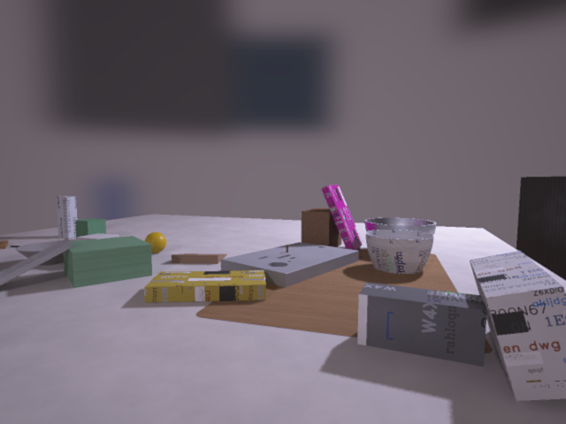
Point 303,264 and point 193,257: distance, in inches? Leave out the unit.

8.3

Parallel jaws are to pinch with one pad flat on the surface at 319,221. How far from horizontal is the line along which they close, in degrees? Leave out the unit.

0

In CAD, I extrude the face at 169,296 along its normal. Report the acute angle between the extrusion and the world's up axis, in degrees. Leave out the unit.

90

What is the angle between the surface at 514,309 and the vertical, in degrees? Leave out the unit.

0

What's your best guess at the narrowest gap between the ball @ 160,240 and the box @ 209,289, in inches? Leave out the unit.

8.6

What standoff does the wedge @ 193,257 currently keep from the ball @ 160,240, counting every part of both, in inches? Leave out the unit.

1.8

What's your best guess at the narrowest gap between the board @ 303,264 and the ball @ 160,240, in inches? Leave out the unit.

7.5

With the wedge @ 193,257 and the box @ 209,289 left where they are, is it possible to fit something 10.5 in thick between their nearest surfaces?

No

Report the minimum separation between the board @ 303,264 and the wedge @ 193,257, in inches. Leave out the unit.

1.7

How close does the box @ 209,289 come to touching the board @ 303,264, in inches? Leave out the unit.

0.3

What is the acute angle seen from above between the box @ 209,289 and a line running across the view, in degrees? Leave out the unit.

4

